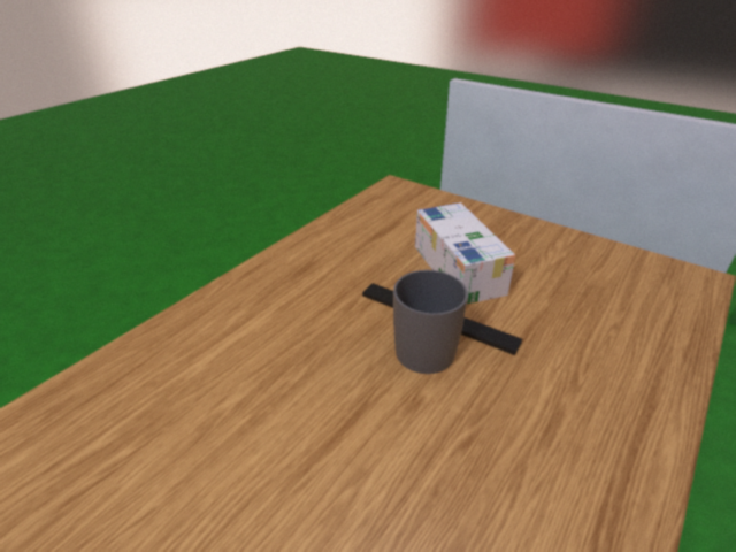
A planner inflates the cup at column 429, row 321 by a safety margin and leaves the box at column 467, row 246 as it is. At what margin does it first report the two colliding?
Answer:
5.3 centimeters
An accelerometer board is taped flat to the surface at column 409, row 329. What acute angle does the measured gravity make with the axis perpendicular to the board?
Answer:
89°
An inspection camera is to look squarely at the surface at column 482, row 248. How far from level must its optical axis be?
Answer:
90°
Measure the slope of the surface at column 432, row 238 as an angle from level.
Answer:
89°
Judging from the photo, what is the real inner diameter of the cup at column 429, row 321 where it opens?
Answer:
6.5 centimeters
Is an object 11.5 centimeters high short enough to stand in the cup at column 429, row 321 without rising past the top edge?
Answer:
no
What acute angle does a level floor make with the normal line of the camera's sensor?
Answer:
36°
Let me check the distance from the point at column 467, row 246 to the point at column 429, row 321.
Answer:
15.7 centimeters
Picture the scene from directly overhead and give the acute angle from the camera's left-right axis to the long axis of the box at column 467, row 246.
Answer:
72°
